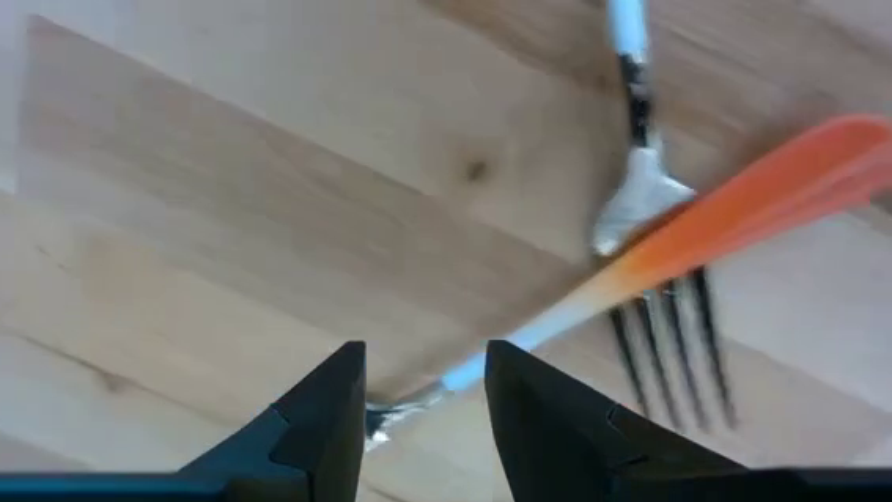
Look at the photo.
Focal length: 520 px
### If the orange handle near <770, 180> were slid sideways to the farther side edge of the photo, which edge would it reach, left or right?
Left

### If the image were cropped to keep only x >= width / 2, would the orange handle near <770, 180> be cut out?
No

